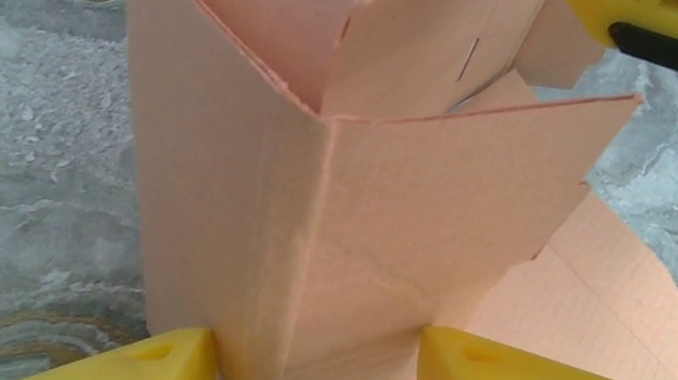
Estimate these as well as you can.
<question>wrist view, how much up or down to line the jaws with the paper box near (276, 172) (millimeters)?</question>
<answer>up 45 mm</answer>
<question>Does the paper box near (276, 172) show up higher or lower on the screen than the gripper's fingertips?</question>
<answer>higher</answer>
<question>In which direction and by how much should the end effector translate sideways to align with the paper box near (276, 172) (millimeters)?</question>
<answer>left 5 mm</answer>
